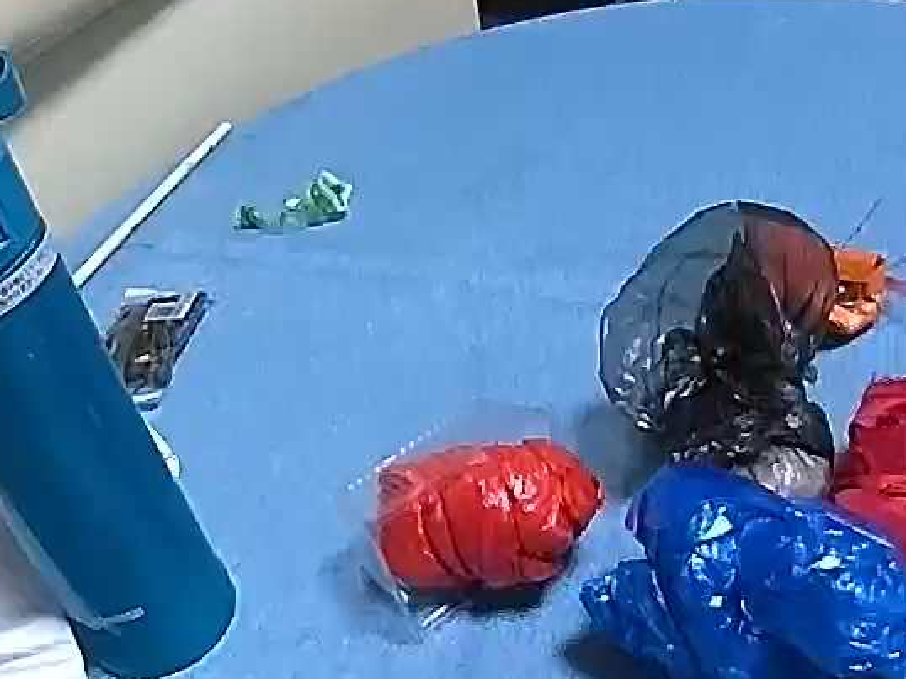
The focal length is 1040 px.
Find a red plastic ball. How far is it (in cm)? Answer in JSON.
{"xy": [487, 514], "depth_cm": 35.2}
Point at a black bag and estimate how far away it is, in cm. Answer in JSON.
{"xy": [719, 342], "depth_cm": 36.1}
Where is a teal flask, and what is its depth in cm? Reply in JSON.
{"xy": [29, 410], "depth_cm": 31.6}
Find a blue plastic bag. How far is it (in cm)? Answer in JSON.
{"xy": [770, 587], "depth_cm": 27.0}
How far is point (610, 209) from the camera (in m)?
0.563
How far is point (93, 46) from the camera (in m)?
0.739
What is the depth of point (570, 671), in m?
0.340
